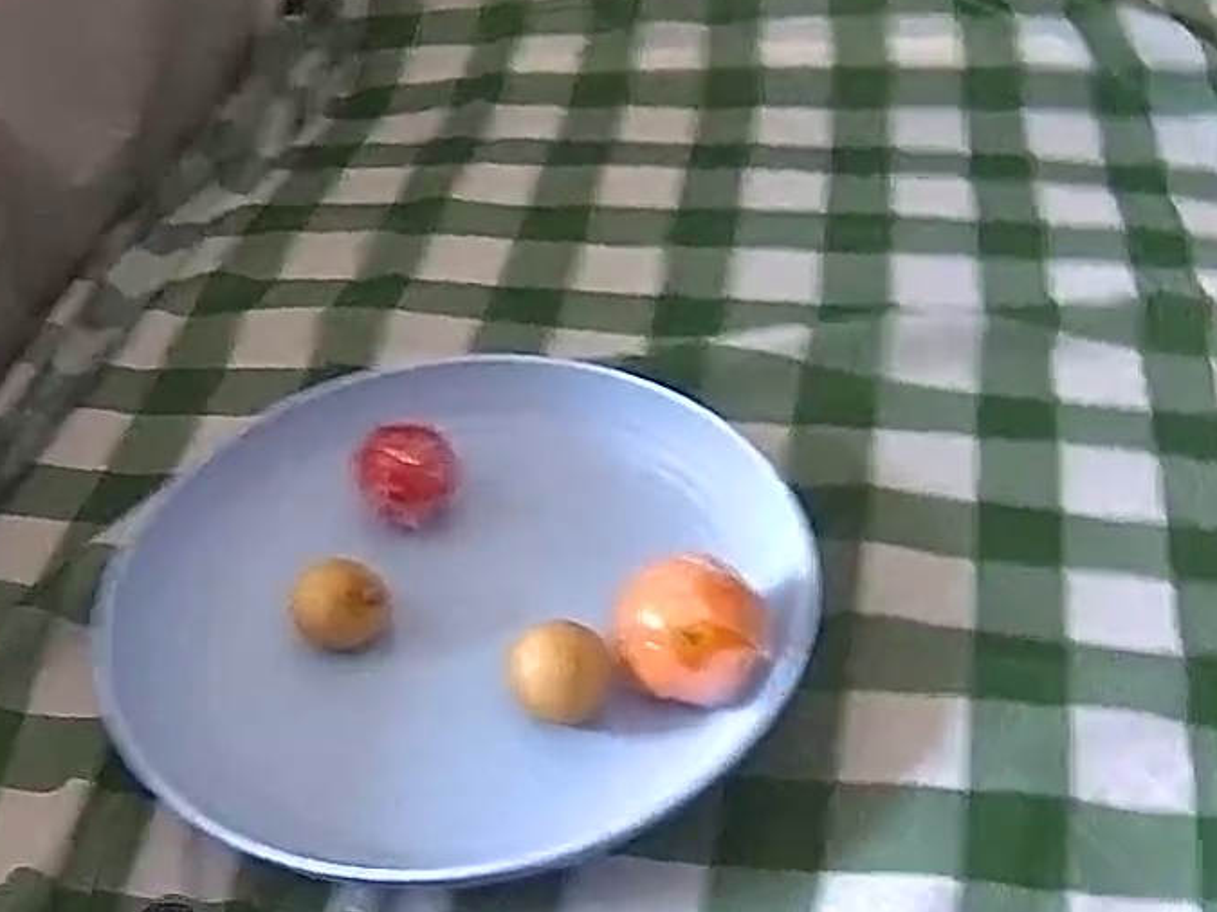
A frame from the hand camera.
(1) Does the larger orange fruit at (x=693, y=626) fit in 2cm of space side to side? Yes or no?
Solution: No
(2) Please determine how far apart the light blue plate at (x=311, y=788) and the red fruit at (x=406, y=471) are.
Solution: 10.7cm
